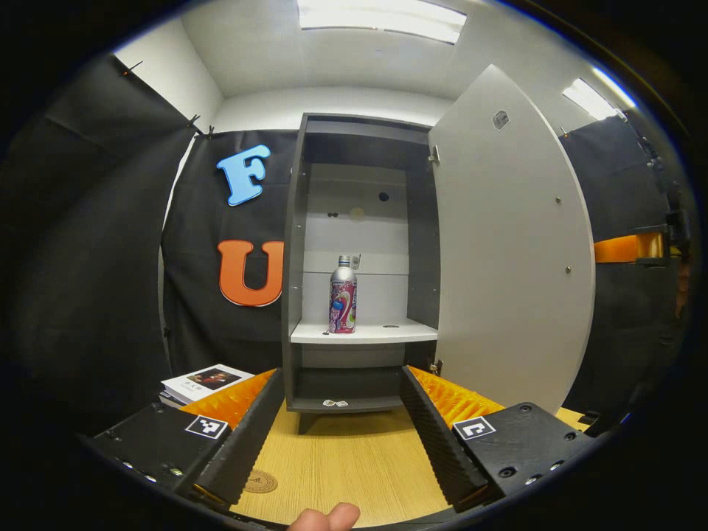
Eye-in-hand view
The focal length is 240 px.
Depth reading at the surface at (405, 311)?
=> Approximately 759 mm
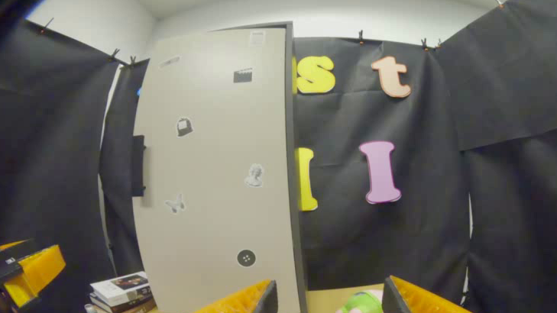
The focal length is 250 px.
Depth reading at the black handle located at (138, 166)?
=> Approximately 548 mm
